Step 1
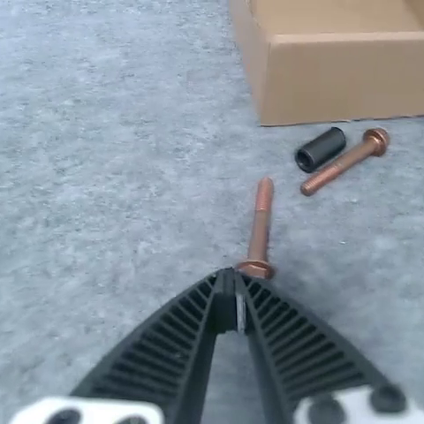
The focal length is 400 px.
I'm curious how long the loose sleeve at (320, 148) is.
3.7 cm
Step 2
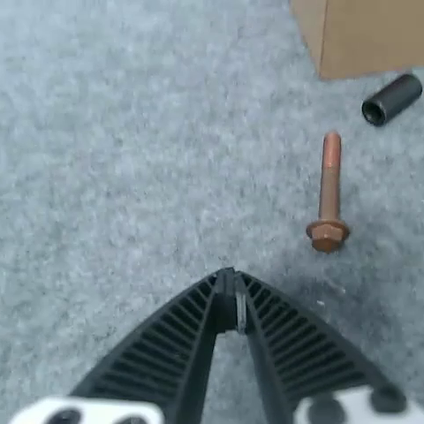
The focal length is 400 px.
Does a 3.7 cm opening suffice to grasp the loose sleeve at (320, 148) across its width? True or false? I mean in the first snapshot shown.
True
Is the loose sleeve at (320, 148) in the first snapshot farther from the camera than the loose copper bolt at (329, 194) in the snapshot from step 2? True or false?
True
